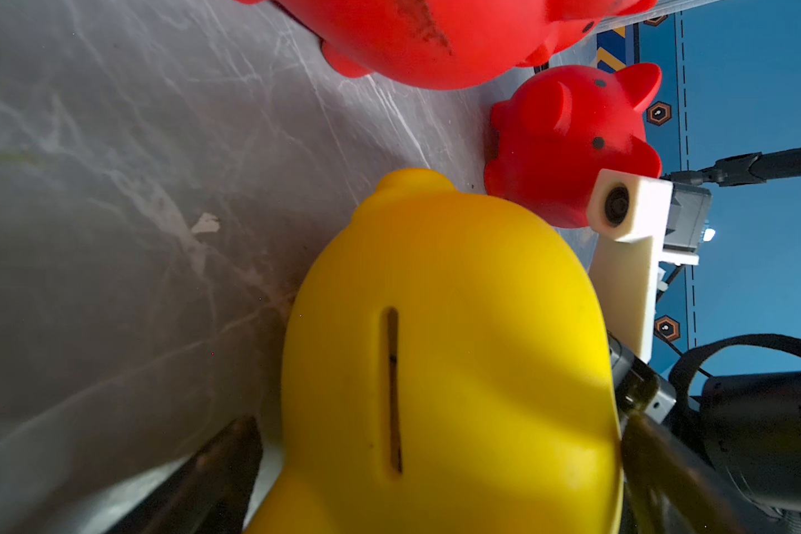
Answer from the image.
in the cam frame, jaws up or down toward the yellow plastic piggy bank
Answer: up
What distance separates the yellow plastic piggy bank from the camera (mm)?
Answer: 79
